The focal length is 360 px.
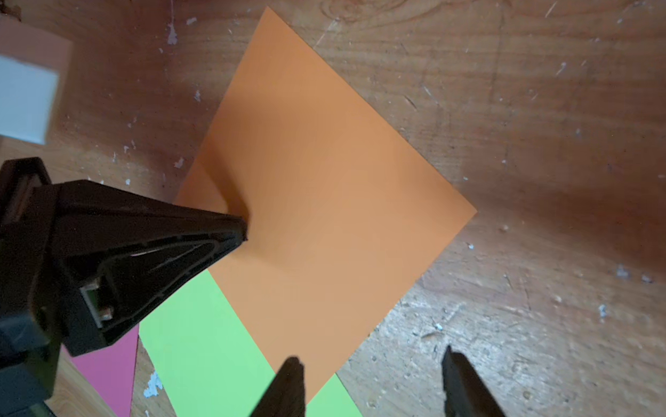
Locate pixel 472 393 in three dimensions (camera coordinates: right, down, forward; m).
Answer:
(0.031, 0.037, 0.078)

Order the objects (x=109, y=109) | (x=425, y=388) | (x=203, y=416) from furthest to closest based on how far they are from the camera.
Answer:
(x=109, y=109)
(x=203, y=416)
(x=425, y=388)

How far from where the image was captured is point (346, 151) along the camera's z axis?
6.76 inches

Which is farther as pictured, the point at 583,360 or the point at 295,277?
the point at 295,277

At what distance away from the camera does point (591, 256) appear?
0.118 metres

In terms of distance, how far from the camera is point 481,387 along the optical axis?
0.080 m

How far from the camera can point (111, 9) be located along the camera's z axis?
10.93 inches

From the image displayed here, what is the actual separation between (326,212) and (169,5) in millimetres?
171

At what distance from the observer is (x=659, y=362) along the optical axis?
0.363 feet

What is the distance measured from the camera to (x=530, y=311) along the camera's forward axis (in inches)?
5.21

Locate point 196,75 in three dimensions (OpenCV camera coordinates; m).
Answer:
(-0.084, -0.079, 0.230)

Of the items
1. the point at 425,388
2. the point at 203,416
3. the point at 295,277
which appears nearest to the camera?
the point at 425,388

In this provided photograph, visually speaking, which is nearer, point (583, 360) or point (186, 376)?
point (583, 360)

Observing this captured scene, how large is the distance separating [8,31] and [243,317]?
163mm

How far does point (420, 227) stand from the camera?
155 millimetres

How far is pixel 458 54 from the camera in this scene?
0.441 feet

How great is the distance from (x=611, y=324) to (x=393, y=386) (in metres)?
0.096

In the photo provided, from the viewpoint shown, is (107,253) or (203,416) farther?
(203,416)

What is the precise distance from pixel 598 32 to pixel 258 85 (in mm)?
160

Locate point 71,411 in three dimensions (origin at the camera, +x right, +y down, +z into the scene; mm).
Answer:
(-247, 178, 395)

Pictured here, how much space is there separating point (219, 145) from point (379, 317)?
133 millimetres

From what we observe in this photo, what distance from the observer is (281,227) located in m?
0.203

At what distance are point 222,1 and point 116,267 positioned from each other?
0.477ft
